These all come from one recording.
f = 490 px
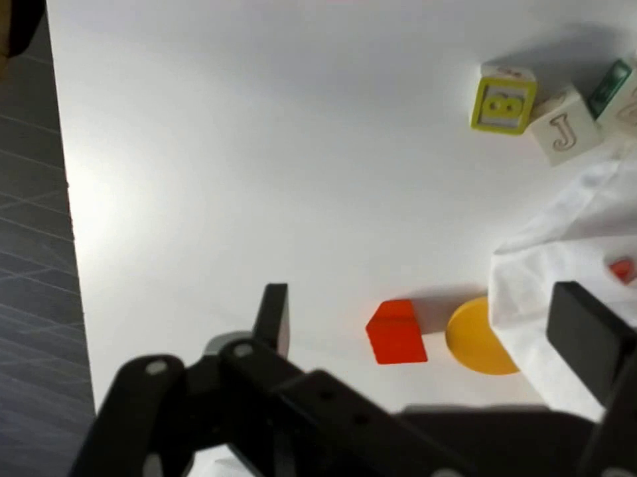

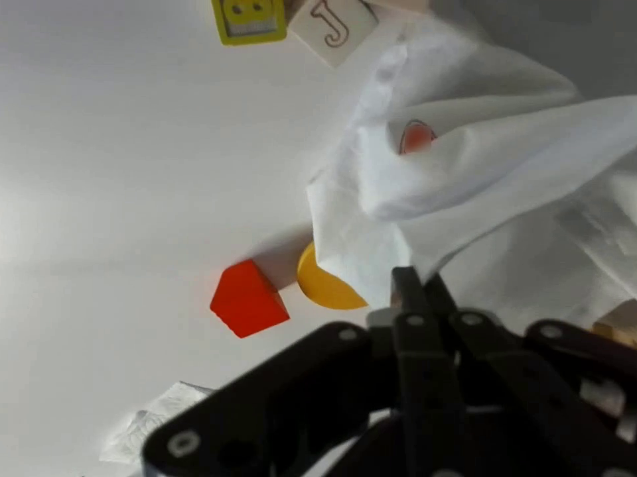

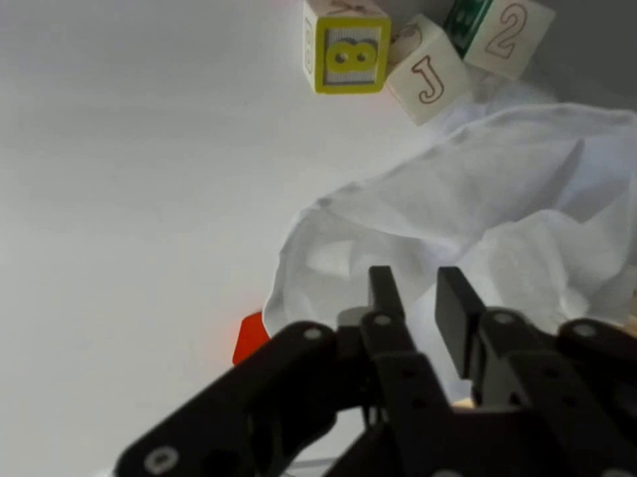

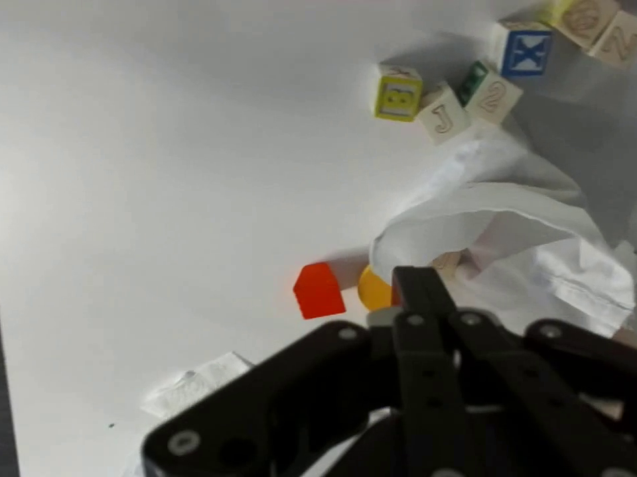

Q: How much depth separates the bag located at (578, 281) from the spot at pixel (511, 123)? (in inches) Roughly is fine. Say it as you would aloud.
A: two inches
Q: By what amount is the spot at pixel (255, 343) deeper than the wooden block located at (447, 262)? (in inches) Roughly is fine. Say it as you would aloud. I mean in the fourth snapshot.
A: five inches
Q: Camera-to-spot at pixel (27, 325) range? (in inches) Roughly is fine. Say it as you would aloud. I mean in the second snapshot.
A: fourteen inches
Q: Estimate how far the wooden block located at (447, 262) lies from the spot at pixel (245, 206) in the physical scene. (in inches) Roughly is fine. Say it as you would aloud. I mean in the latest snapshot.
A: seven inches
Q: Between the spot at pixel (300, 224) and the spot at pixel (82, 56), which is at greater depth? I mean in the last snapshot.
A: the spot at pixel (300, 224)
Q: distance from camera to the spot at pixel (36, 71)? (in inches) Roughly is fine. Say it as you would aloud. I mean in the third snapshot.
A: eight inches
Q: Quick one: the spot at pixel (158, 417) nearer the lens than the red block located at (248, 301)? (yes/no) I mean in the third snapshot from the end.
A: no
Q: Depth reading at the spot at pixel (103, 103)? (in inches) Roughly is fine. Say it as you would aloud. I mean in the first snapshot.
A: fourteen inches
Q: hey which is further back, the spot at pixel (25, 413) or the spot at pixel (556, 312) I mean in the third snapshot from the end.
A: the spot at pixel (25, 413)
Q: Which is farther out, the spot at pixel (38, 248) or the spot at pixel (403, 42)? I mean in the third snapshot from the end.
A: the spot at pixel (38, 248)
